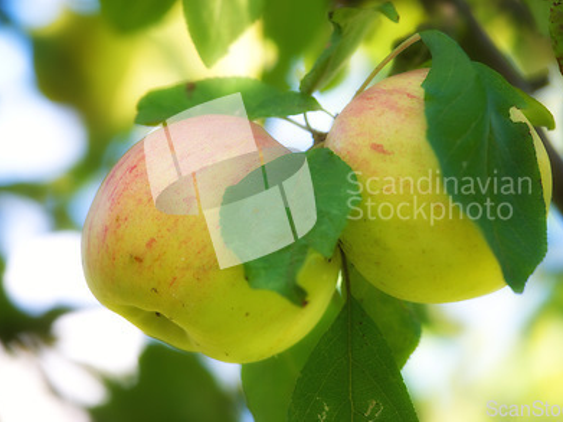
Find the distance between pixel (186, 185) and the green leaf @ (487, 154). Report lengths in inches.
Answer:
3.2 inches.
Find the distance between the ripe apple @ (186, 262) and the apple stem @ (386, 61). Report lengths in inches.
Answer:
3.6 inches.
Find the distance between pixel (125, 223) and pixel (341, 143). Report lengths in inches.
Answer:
2.5 inches.
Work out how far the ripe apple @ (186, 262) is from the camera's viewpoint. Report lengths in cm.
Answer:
31.4 centimeters.
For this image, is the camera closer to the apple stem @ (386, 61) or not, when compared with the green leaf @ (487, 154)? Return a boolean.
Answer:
False
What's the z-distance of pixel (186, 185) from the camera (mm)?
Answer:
321 millimeters.
